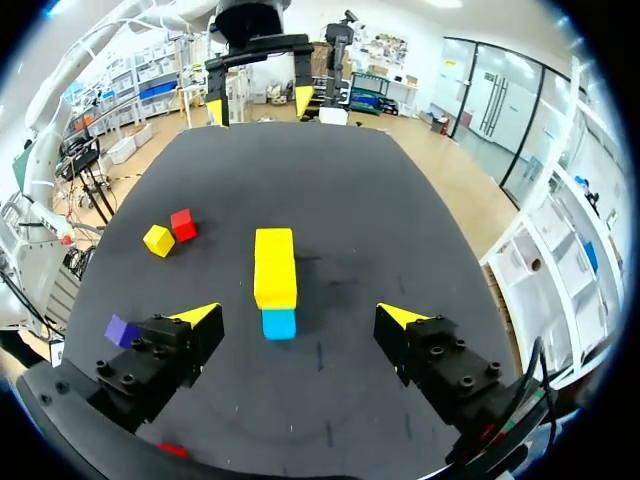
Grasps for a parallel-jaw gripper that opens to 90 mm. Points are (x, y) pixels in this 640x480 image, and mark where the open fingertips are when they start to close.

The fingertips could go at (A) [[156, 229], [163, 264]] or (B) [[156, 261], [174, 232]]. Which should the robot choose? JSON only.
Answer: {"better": "A", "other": "blocked"}

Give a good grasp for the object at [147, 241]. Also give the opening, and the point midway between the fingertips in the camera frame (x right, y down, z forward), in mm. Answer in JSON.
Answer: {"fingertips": [[144, 261], [168, 226]], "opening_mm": 69, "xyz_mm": [-217, 15, 252]}

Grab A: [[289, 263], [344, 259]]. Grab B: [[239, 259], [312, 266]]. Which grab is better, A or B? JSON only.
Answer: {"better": "B", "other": "finger_hits_object"}

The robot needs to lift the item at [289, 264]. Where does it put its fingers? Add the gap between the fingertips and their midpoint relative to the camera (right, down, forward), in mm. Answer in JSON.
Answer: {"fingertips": [[246, 279], [305, 276]], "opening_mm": 52, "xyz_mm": [-26, 40, 181]}

